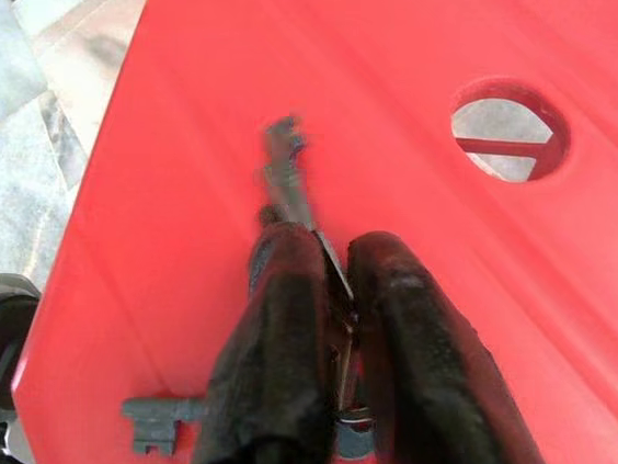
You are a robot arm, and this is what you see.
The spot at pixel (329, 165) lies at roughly 12.4 cm from the camera.
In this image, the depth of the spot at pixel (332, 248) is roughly 11.4 cm.
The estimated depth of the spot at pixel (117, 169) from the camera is 13.7 cm.
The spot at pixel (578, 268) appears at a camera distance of 10.4 cm.
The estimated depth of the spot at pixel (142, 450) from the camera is 11.3 cm.
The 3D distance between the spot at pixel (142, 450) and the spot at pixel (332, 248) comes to 6.9 cm.
